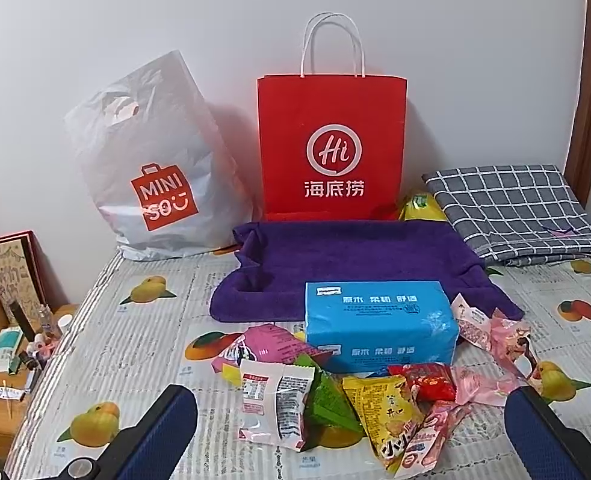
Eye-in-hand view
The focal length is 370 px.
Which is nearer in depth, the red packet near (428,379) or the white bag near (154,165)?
The red packet
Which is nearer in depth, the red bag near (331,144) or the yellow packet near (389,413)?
The yellow packet
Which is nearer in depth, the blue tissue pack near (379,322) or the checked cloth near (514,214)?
The blue tissue pack
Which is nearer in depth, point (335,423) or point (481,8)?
Point (335,423)
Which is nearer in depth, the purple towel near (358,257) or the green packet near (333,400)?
The green packet
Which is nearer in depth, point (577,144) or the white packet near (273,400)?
The white packet near (273,400)
